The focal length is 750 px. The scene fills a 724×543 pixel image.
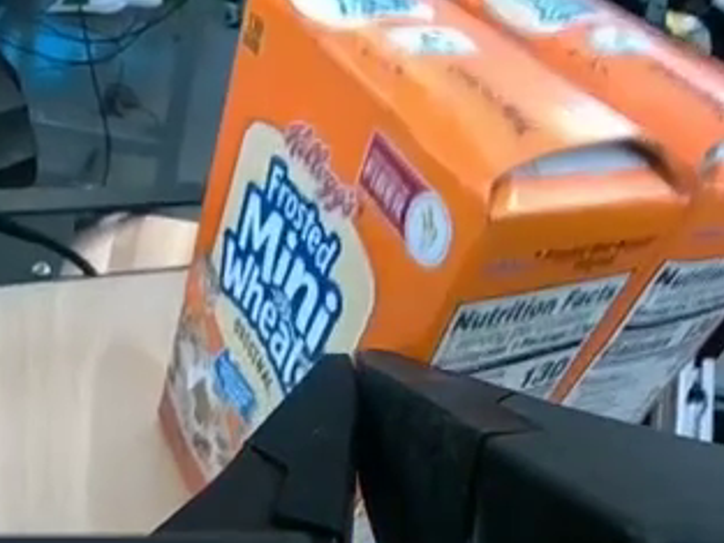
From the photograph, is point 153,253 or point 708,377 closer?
point 708,377

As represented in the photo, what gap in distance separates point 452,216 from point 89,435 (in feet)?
0.427

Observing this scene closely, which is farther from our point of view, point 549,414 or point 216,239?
point 216,239

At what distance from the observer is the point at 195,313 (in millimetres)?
168

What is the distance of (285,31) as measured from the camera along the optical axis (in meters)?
0.123

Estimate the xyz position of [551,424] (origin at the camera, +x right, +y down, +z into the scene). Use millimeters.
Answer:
(17, 14, 72)

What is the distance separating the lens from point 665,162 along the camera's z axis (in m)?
0.116

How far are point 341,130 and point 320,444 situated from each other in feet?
0.183

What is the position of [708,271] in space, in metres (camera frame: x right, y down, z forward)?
(0.059, 0.000, 0.134)

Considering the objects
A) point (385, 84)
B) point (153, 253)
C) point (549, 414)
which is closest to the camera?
point (549, 414)

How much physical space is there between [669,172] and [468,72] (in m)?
0.033

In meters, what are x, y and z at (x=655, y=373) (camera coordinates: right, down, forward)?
(0.058, 0.020, 0.155)

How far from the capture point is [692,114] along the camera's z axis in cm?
12.6

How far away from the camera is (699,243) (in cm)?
12.5

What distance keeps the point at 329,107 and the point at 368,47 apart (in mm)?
11

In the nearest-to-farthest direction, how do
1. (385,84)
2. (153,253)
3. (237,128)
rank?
(385,84)
(237,128)
(153,253)

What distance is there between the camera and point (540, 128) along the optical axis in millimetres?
107

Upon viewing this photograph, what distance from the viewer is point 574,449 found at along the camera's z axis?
0.063 metres

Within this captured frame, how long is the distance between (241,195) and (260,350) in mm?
30

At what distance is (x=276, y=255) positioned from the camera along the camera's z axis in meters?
0.136

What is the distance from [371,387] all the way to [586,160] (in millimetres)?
46

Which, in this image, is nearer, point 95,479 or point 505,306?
point 505,306

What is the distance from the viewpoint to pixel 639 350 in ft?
0.470
